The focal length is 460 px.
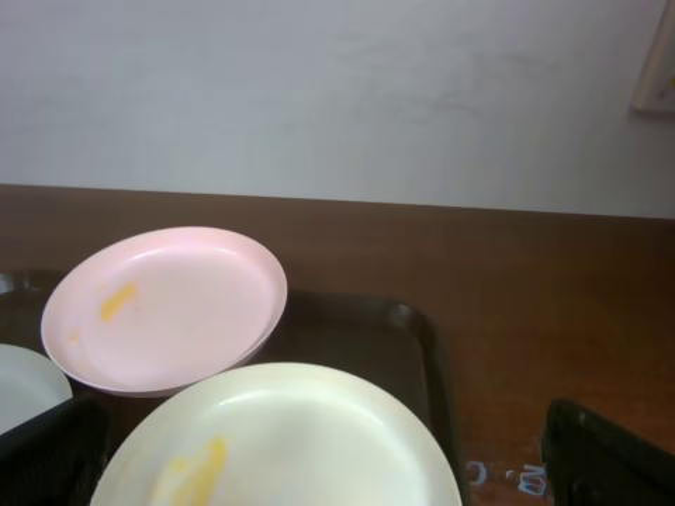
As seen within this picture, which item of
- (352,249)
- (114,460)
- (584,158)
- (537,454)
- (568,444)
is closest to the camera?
(568,444)

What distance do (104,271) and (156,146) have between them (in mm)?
257

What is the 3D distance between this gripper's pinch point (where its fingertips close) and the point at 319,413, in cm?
21.3

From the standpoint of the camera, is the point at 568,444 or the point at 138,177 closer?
the point at 568,444

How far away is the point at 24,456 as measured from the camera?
0.069m

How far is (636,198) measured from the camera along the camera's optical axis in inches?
24.69

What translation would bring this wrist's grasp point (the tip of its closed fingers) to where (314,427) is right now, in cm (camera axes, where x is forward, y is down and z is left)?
(19.4, 7.6, 1.1)

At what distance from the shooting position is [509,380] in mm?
347

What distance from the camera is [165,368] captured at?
33.0cm

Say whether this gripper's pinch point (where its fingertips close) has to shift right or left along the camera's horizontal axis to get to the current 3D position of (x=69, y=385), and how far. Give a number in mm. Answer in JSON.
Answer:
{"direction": "left", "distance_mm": 172}

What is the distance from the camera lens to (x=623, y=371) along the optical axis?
36.1 centimetres

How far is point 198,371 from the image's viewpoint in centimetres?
32.9

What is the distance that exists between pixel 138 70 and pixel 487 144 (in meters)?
0.445

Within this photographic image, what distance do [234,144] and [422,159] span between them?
247mm

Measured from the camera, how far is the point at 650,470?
6.6 centimetres

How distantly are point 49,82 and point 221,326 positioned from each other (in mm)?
420

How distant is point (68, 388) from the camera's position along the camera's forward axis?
0.951 ft

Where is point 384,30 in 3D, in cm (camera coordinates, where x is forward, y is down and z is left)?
(52.6, -25.8, -5.4)

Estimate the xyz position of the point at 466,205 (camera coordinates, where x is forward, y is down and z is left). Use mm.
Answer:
(633, -65, -176)

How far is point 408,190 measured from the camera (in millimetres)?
621

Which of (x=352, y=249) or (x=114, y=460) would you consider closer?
(x=114, y=460)

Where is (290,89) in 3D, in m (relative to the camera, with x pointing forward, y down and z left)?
(0.557, -0.201, 0.058)

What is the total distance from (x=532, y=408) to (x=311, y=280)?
223 mm

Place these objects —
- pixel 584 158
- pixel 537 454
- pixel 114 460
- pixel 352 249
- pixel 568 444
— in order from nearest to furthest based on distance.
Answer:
pixel 568 444 → pixel 114 460 → pixel 537 454 → pixel 352 249 → pixel 584 158

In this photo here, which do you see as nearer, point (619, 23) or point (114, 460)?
point (114, 460)

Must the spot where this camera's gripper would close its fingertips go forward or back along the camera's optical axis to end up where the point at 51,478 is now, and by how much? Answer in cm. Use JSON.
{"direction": "back", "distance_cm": 1.9}

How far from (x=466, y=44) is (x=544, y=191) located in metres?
0.225
